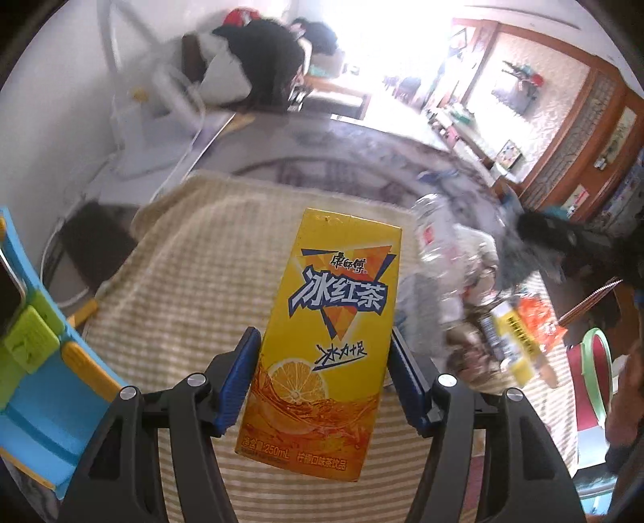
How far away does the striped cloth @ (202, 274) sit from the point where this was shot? 230 mm
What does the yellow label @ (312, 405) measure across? 53 mm
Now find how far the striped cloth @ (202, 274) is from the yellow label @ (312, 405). 190 mm
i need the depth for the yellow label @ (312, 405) 90 mm
